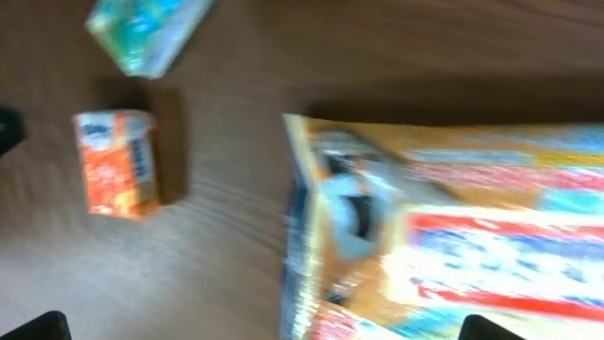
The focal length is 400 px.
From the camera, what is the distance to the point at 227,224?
0.273m

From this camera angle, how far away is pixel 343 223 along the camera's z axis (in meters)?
0.213

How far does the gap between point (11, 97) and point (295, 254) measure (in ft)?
0.967

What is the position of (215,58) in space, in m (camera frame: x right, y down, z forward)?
(-0.055, -0.070, 0.252)

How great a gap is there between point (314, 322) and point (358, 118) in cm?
11.7

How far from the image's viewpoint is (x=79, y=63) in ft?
0.972

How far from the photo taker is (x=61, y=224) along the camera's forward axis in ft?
1.119

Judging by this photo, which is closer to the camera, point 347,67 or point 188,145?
point 347,67

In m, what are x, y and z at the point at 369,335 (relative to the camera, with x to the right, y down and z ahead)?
(0.036, 0.090, 0.219)

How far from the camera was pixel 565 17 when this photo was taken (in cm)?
18.6

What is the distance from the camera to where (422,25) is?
0.678 ft

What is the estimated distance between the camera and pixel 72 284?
35.2 cm

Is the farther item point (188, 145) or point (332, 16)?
point (188, 145)

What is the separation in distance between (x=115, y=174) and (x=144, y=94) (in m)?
0.061

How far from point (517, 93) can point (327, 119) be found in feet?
0.304

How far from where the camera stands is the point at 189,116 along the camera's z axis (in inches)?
10.54

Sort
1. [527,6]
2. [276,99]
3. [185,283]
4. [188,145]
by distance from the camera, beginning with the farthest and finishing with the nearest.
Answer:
[185,283]
[188,145]
[276,99]
[527,6]

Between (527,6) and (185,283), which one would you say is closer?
(527,6)

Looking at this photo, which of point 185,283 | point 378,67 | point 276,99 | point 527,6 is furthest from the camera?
point 185,283

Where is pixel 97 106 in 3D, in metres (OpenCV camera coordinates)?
(-0.158, -0.049, 0.298)

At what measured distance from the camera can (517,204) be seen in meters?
0.187

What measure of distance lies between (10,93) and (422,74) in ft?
1.123

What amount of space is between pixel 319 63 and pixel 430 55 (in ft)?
0.188
